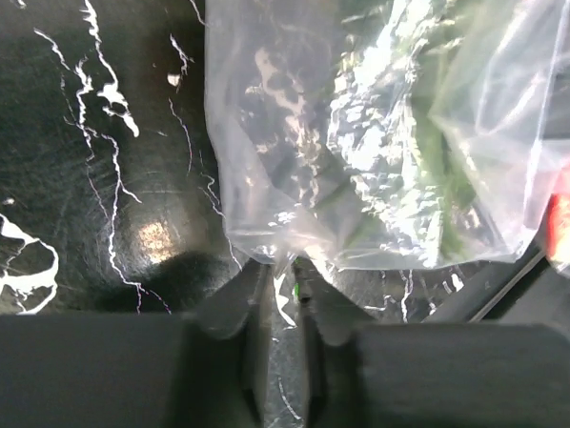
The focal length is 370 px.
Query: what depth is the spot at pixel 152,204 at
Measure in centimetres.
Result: 17.6 centimetres
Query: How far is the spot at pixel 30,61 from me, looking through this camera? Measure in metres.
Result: 0.158 metres
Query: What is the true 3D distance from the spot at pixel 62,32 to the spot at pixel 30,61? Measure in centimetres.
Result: 2.0 centimetres
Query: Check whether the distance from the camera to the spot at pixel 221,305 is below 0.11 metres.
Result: Yes
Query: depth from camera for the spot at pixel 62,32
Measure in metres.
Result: 0.165 metres
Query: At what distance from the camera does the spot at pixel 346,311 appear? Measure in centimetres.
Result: 8.9 centimetres
